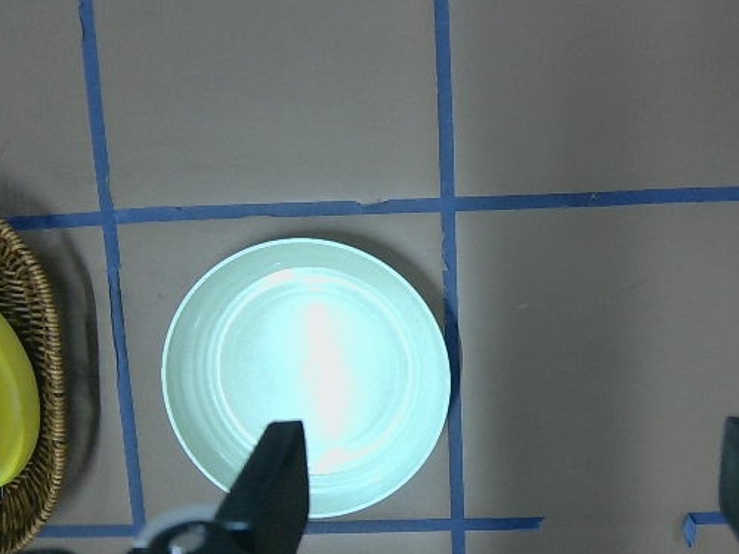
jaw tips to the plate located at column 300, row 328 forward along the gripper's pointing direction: 31.2 centimetres
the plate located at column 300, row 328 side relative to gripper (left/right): left
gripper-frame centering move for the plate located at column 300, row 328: left 13.1 centimetres / down 6.8 centimetres
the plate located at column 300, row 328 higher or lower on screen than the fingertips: higher
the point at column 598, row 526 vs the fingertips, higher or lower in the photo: lower
